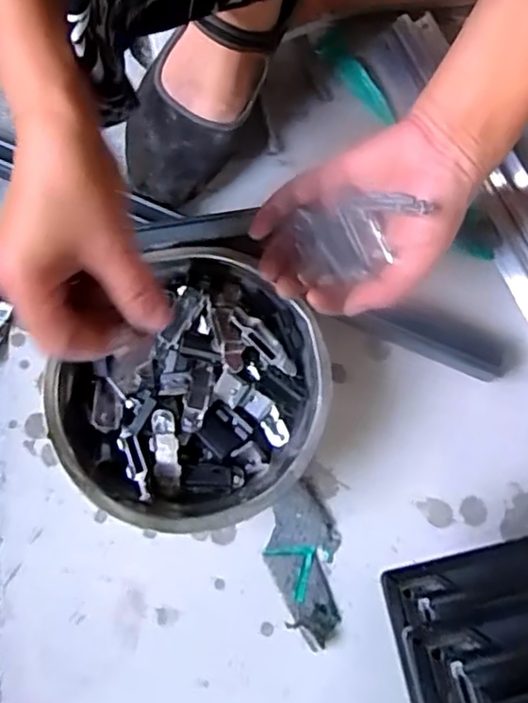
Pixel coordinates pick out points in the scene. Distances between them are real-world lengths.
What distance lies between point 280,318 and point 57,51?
0.766 ft

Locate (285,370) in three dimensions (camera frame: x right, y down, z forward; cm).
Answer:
(1.4, 1.0, 45.4)

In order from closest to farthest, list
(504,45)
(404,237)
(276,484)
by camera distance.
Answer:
1. (504,45)
2. (404,237)
3. (276,484)

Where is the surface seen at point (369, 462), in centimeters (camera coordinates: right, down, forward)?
(7.4, 7.4, 49.3)

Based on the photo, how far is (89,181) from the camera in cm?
30.1

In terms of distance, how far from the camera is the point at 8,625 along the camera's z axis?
465 millimetres

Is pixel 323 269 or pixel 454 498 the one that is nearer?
pixel 323 269

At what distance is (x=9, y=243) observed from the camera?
30.8 centimetres

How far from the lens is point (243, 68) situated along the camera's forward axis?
0.464 m

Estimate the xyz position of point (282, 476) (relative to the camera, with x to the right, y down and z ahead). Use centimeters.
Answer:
(1.1, 7.4, 43.5)

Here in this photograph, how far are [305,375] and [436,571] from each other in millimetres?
138

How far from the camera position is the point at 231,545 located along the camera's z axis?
0.478m

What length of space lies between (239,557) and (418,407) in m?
0.163

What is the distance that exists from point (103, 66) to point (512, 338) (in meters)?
0.361

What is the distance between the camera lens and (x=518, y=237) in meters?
0.514

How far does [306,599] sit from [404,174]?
0.285 m

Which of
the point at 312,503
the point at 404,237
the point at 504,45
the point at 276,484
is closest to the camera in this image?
the point at 504,45

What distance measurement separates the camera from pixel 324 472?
490 mm

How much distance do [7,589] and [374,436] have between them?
27.0cm

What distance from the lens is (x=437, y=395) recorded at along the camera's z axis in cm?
49.6

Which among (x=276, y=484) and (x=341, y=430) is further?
(x=341, y=430)

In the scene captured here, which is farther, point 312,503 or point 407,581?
point 312,503

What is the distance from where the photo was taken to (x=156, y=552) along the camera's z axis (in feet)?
1.563
